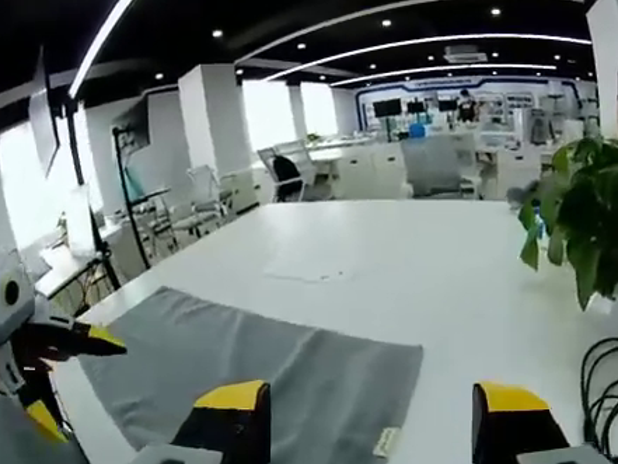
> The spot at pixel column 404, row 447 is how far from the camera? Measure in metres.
0.239 m
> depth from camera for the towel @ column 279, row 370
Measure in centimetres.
39.8 cm
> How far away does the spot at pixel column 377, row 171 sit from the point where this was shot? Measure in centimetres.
280.2 cm
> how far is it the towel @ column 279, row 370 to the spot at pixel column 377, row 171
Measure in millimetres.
2630 mm
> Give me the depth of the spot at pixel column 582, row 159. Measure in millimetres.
281 mm
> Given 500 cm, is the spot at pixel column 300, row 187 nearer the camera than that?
yep
